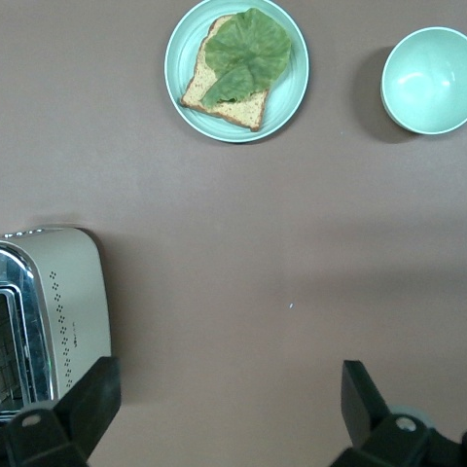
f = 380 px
teleop check: sideways distance from claw to the toaster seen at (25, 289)? -> Left: 23.5 cm
What's the approach distance from the fingertips to the toaster? -> 23.5 cm
